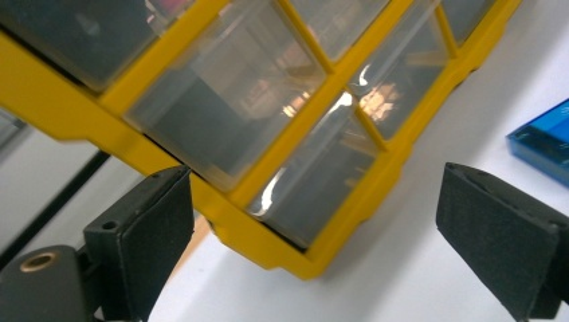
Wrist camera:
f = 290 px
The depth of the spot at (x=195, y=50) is 16.2 centimeters.
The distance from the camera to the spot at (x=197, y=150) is 18.0 centimeters.
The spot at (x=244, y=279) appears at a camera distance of 31.3 centimeters.
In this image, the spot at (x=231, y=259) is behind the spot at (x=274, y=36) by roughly 15.9 centimeters.
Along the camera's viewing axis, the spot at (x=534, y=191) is 19.6 centimeters out.
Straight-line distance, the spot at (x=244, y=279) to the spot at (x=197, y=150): 19.0 centimeters.
